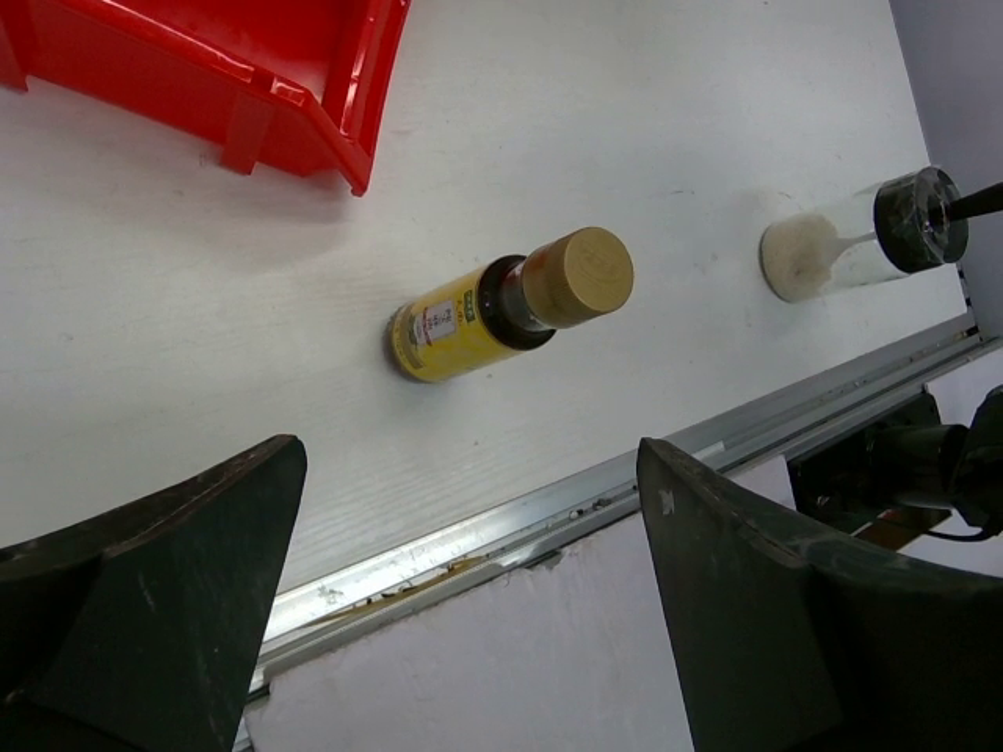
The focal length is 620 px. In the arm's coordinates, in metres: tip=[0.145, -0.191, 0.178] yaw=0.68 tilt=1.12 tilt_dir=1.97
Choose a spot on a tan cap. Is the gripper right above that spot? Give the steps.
Tan cap: at (575, 278)
Going straight down, the gripper lands at: (305, 464)
Offset right in the picture ≈ 0.043 m
Offset up in the picture ≈ 0.054 m
Picture right, in the arm's axes = (cos(yaw), sin(yaw)) = (cos(0.68), sin(0.68)) = (0.778, 0.629)
Picture up, in the arm's axes = (-sin(yaw), cos(yaw)) = (-0.629, 0.778)
Move = offset right × picture right + offset up × picture up = 0.043 × (0.778, 0.629) + 0.054 × (-0.629, 0.778) = (-0.001, 0.069) m
New position = tip + move = (0.145, -0.191) + (-0.001, 0.069) = (0.144, -0.122) m
Length of the move = √((-0.001)² + 0.069²) = 0.069 m
Lined up (within 0.02 m)? 0.069 ≥ 0.02, so no
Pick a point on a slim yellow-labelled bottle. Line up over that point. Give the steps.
Slim yellow-labelled bottle: at (499, 312)
Going straight down, the gripper lands at: (305, 464)
Offset right in the picture ≈ 0.039 m
Offset up in the picture ≈ 0.053 m
Picture right, in the arm's axes = (cos(yaw), sin(yaw)) = (cos(0.68), sin(0.68)) = (0.778, 0.629)
Picture up, in the arm's axes = (-sin(yaw), cos(yaw)) = (-0.629, 0.778)
Move = offset right × picture right + offset up × picture up = 0.039 × (0.778, 0.629) + 0.053 × (-0.629, 0.778) = (-0.003, 0.066) m
New position = tip + move = (0.145, -0.191) + (-0.003, 0.066) = (0.142, -0.125) m
Length of the move = √((-0.003)² + 0.066²) = 0.066 m
Lined up already (within 0.02 m)? 0.066 ≥ 0.02, so no
